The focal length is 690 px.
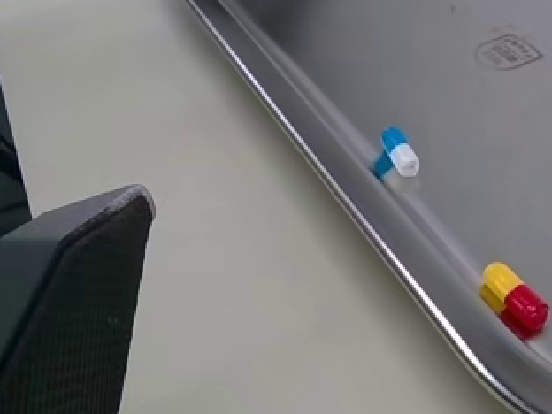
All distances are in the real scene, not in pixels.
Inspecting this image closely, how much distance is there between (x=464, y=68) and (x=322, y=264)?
10.4cm

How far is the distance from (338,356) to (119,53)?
0.17 m

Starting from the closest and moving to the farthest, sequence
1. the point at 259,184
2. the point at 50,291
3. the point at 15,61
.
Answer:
the point at 50,291 < the point at 259,184 < the point at 15,61

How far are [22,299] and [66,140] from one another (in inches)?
7.68

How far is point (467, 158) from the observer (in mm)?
215

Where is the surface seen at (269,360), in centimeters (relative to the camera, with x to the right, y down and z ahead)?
(-0.1, 3.8, 17.6)

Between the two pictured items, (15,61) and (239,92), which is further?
(15,61)

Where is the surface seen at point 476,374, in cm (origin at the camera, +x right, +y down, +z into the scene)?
(4.1, 3.4, 13.9)

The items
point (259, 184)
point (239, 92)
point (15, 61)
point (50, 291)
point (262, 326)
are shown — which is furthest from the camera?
point (15, 61)

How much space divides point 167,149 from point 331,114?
0.190 feet

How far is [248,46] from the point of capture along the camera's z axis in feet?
0.77

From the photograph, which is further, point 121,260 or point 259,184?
point 259,184

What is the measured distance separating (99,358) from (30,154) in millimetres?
186

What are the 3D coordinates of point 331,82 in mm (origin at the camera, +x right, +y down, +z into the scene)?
(20, -45, 250)

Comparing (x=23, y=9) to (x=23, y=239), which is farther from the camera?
(x=23, y=9)

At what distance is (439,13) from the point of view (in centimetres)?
27.9

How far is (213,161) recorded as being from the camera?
0.765ft

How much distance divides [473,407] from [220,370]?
0.204 ft

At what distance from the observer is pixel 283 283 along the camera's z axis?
19.3 centimetres

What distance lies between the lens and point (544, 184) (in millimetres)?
204

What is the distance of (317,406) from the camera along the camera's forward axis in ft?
0.54

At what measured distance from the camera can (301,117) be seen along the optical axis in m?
0.20

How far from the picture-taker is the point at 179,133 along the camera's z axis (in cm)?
24.7
